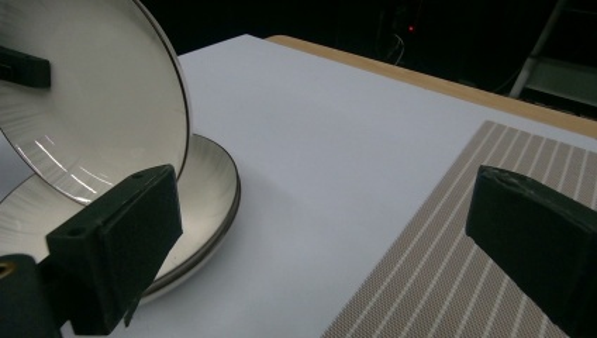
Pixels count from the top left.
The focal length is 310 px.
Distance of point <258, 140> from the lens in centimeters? 35
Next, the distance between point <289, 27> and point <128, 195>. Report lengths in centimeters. 124
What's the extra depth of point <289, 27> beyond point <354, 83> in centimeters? 72
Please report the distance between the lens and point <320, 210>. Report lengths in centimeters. 27
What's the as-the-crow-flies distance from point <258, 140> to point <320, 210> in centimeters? 13
